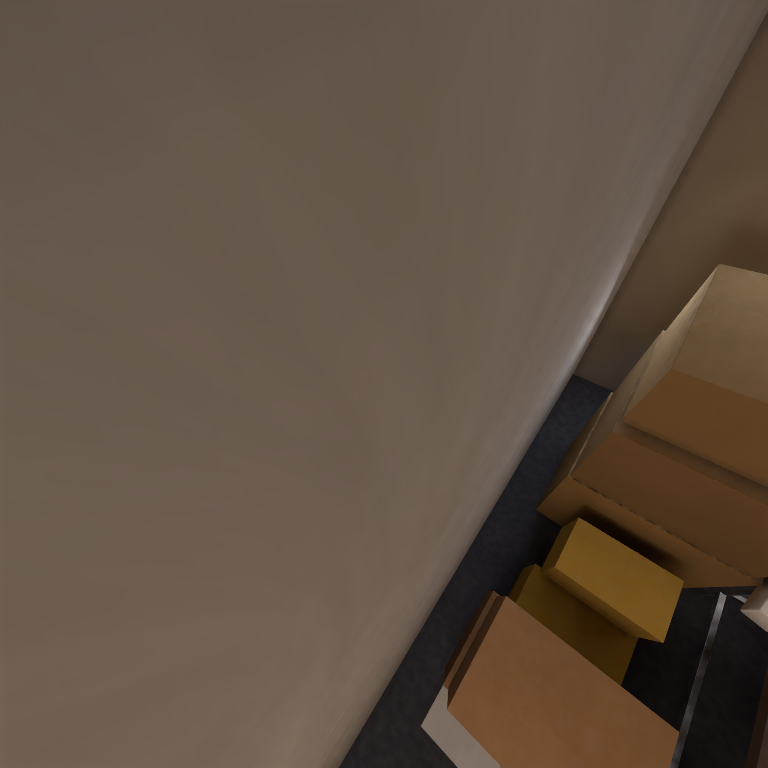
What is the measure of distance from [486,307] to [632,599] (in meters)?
1.903

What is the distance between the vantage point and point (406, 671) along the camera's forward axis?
6.584 feet

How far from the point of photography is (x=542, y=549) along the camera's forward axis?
2219 mm

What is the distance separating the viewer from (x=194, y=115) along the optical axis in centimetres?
5.2

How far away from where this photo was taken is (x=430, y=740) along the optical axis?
1831mm

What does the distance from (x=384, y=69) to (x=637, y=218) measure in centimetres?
99.6

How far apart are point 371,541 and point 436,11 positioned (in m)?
0.268

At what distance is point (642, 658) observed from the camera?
1.856 m

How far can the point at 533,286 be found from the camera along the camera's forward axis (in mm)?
280

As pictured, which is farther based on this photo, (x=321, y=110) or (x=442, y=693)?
(x=442, y=693)

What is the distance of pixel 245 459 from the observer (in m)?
0.097

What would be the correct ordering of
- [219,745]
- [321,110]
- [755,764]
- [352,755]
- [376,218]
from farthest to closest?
1. [352,755]
2. [755,764]
3. [219,745]
4. [376,218]
5. [321,110]

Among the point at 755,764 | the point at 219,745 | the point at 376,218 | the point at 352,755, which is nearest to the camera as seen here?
the point at 376,218

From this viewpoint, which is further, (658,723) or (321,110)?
(658,723)

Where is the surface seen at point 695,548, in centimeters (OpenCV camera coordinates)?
(137.4, 72.5, 144.5)

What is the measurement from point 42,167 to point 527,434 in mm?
1532

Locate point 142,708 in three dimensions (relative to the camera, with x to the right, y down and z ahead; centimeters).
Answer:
(-8.4, 11.3, 11.4)

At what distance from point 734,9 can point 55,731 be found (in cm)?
94.1

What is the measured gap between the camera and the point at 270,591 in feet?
0.495

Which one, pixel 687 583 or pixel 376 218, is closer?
pixel 376 218

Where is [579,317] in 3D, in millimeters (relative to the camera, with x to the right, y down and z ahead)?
(465, -158, 780)

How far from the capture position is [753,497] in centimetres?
105.1

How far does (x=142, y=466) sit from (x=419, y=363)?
121 millimetres
